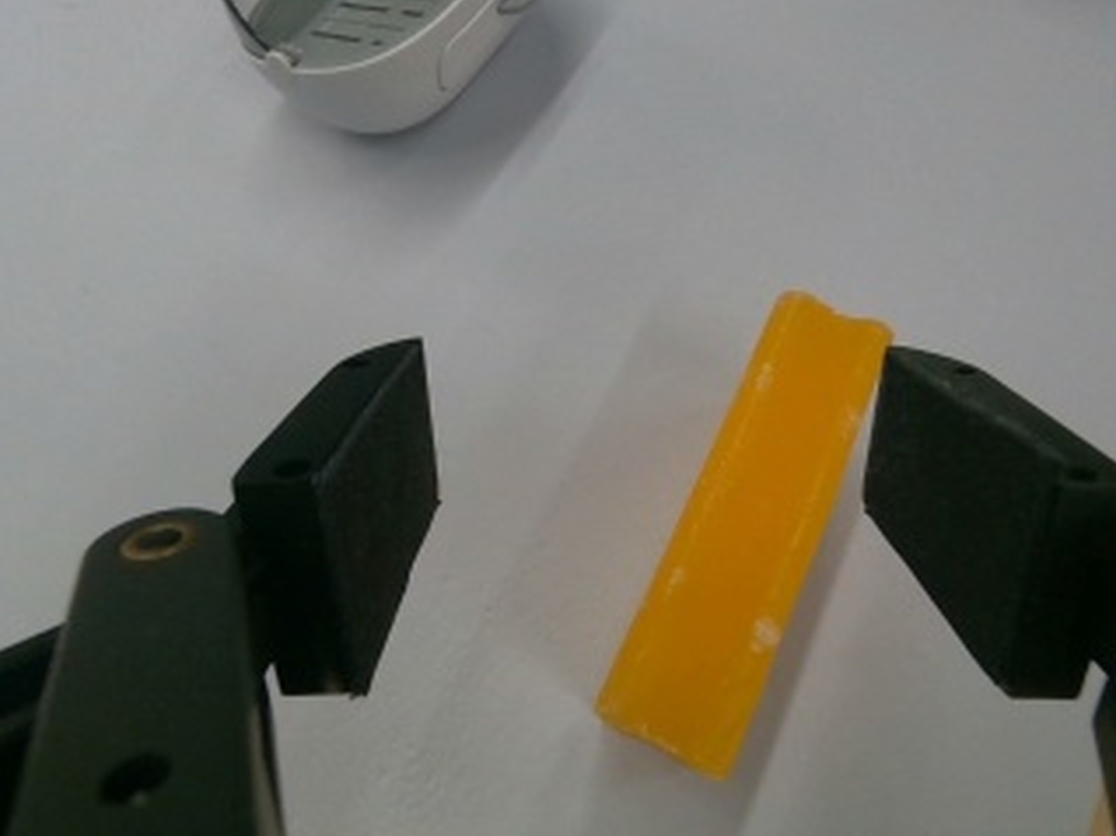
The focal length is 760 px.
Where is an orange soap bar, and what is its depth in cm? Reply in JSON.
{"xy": [687, 683], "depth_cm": 14.4}
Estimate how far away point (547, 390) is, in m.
0.24
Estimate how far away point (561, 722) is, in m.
0.20
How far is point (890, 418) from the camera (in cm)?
10.4
